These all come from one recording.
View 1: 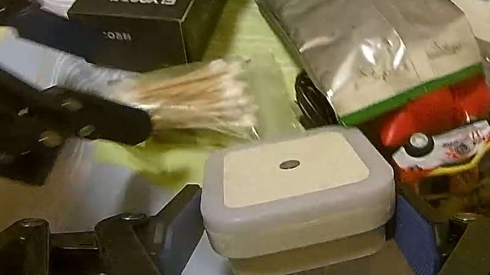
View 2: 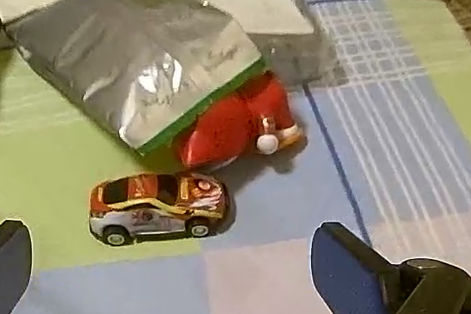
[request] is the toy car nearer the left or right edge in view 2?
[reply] left
